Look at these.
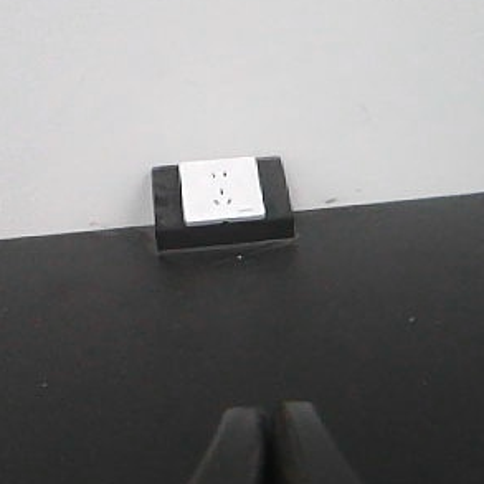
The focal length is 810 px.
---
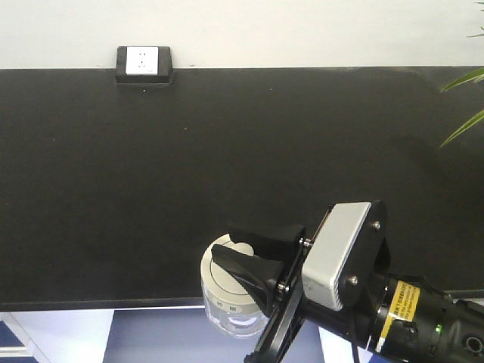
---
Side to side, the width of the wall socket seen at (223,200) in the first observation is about 8.2 cm.
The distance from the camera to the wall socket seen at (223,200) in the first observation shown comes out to 84.6 cm.
